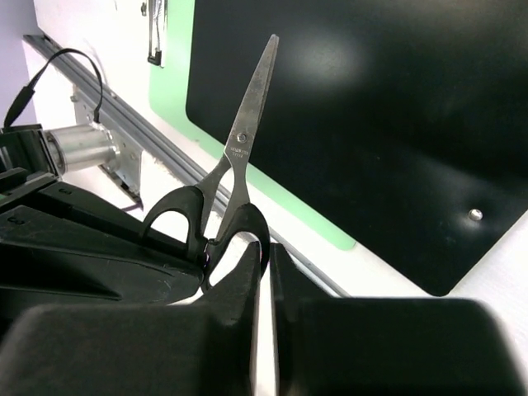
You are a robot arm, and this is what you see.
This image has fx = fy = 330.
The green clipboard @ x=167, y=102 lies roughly 30 centimetres from the fingertips.
